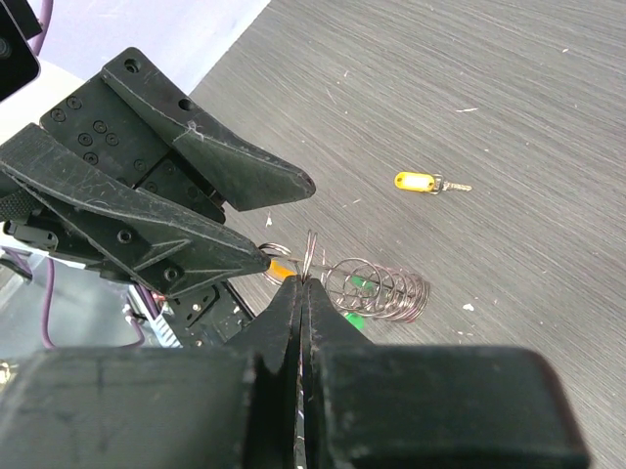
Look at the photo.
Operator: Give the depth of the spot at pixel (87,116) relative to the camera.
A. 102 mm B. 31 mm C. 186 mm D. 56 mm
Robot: C
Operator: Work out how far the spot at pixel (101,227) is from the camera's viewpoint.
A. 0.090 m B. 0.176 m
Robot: B
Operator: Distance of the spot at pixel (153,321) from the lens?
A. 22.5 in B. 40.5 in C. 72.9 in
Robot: A
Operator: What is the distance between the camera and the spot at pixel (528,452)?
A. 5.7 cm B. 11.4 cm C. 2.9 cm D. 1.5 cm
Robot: C
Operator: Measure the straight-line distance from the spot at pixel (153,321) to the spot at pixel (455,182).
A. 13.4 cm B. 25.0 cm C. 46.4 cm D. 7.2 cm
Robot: C
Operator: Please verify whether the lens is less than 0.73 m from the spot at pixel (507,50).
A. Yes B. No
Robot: A
